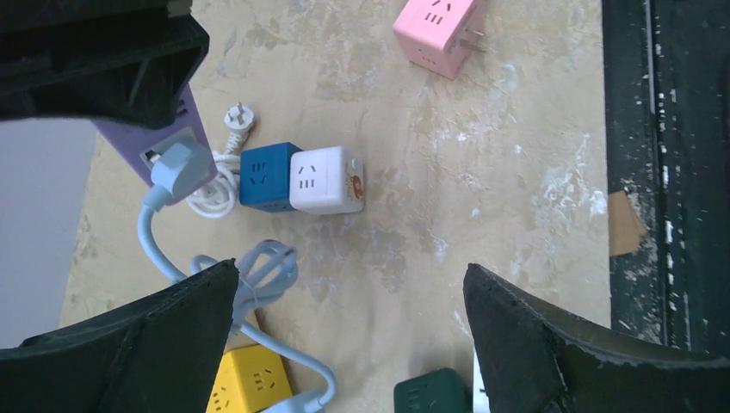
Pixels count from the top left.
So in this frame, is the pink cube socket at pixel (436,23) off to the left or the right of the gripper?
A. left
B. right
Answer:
B.
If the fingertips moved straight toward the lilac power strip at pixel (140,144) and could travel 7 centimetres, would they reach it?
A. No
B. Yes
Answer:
A.
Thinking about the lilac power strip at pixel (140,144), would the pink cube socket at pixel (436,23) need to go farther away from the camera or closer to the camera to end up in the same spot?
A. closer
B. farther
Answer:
A.
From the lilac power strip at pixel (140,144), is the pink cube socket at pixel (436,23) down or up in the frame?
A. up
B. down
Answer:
A.
